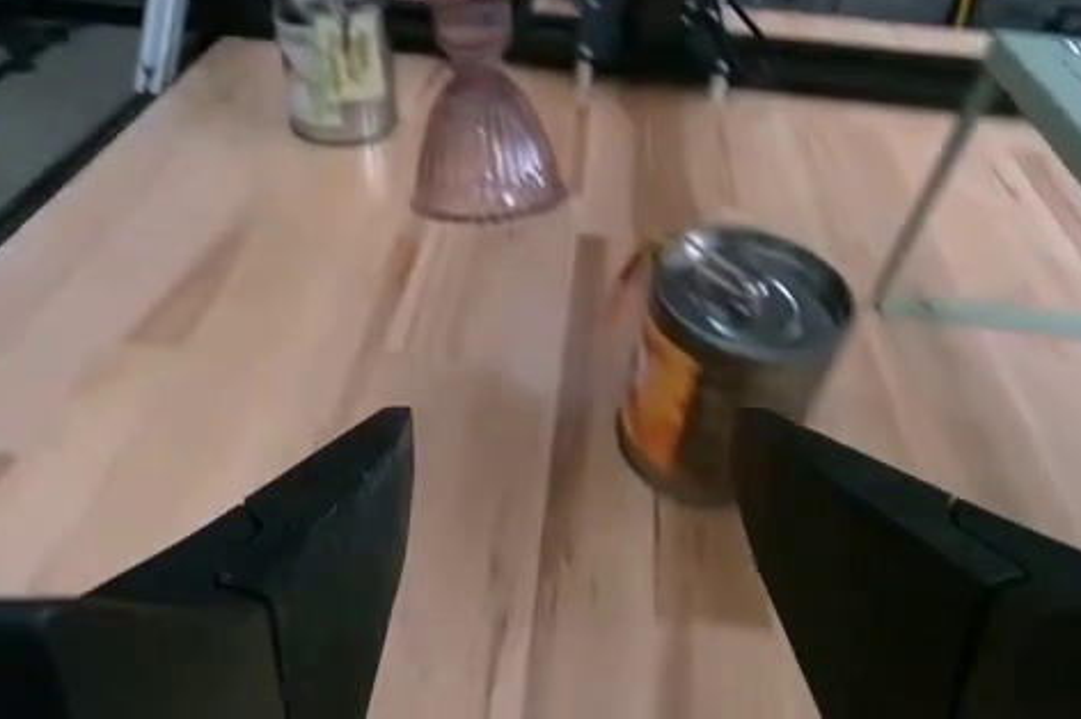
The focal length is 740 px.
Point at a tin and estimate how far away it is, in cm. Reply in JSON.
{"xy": [747, 319], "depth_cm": 26.4}
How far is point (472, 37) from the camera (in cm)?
29.5
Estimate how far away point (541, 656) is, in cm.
25.7
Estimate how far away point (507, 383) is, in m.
0.35
